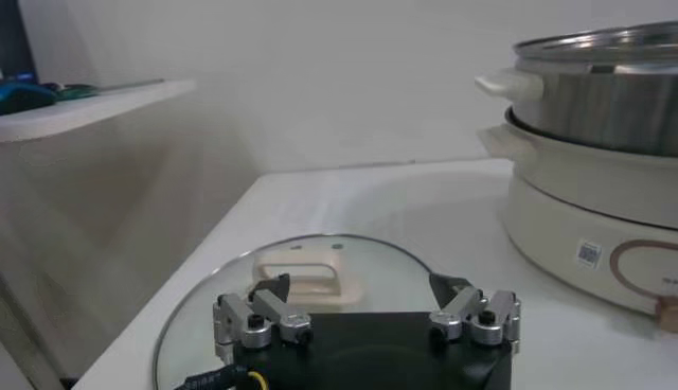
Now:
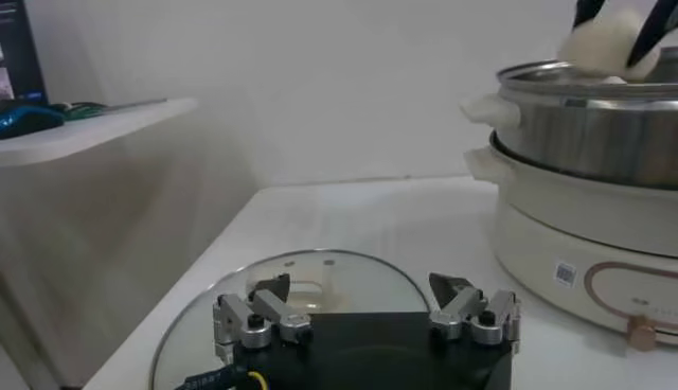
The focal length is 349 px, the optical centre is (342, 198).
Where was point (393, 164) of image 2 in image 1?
[398, 149]
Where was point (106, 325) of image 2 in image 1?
[104, 316]
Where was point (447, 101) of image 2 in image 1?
[454, 82]
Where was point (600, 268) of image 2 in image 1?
[627, 247]
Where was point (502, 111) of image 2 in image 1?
[523, 83]
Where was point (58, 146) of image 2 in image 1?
[50, 123]
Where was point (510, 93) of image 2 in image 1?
[529, 64]
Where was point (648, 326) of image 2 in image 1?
out of view
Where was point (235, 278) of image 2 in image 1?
[241, 263]
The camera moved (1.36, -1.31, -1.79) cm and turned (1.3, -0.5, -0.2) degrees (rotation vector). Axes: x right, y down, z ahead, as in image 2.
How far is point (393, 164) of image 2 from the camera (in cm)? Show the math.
Same point in image 1: (398, 149)
Lens distortion: small
Without the rotation = (398, 149) rotated by (-1.3, 0.5, 0.2) degrees = (401, 157)
Shift in x = 401 - 393 = 8 px, too small to triangulate
Estimated depth: about 71.3 cm
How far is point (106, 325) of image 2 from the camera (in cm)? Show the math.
Same point in image 1: (104, 316)
Lens distortion: small
Without the rotation = (104, 316) rotated by (-1.3, 0.5, 0.2) degrees = (106, 323)
Shift in y = 323 - 325 = -2 px, too small to triangulate
Estimated depth: about 101.7 cm
